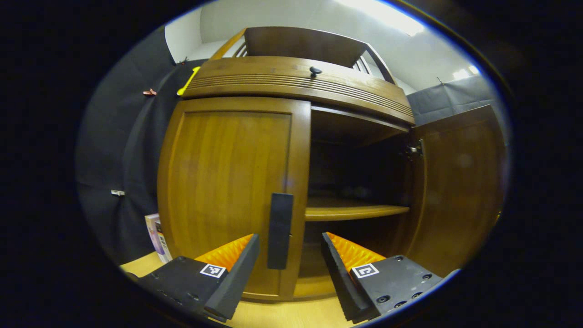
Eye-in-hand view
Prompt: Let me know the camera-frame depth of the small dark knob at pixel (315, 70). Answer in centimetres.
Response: 23 cm

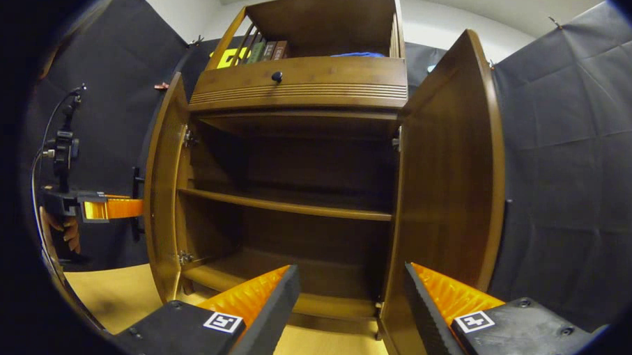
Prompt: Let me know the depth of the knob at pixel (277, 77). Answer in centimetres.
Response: 46 cm

